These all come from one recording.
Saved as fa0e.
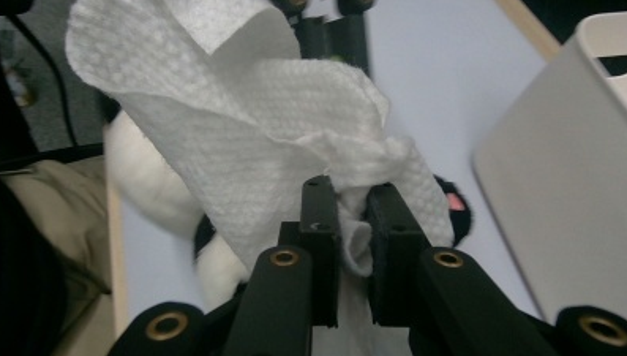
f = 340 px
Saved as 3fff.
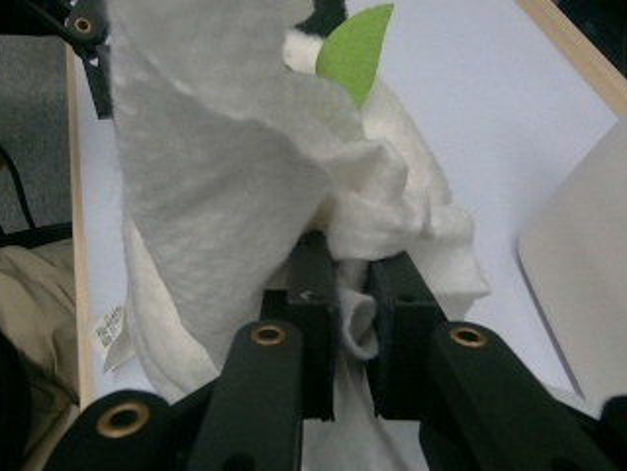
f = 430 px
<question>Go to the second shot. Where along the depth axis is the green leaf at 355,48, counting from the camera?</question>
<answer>11.0 centimeters</answer>
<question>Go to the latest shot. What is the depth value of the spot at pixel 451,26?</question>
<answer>49.0 centimeters</answer>
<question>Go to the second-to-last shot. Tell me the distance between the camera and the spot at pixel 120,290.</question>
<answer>25.0 centimeters</answer>
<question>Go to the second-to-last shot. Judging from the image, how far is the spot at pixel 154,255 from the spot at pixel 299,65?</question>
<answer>21.4 centimeters</answer>
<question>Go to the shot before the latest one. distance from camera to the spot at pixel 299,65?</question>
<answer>10.9 centimeters</answer>
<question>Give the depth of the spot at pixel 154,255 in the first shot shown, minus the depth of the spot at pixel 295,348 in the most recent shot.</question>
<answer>19.5 centimeters</answer>
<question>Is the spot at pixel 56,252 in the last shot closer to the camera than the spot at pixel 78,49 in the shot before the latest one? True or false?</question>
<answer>false</answer>
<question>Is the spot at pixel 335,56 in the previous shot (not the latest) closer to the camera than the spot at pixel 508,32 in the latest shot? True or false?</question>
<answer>true</answer>
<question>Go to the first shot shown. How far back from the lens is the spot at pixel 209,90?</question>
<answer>9.9 centimeters</answer>
